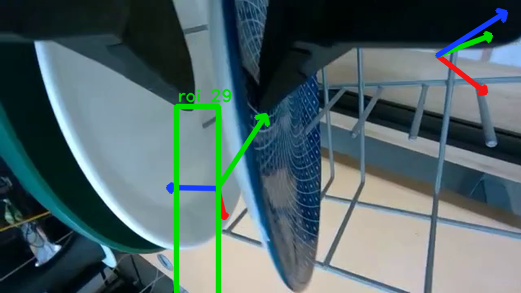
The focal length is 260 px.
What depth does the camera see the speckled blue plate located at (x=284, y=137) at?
14.3 centimeters.

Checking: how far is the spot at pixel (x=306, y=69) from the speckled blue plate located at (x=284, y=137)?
7.5 centimeters.

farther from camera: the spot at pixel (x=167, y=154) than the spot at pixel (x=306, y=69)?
Yep.

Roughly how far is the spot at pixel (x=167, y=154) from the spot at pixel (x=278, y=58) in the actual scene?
11.3 centimeters.

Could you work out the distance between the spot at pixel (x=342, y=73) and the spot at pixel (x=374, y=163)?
11.6 centimeters.

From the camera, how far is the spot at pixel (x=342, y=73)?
27.9 centimeters.

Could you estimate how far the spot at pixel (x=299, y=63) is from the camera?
6.5 centimeters.

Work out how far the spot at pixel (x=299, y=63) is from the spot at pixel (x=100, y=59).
4.8 centimeters.

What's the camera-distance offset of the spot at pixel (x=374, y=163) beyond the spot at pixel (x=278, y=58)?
24.8 centimeters.

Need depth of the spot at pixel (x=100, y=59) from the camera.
6.3 centimeters.

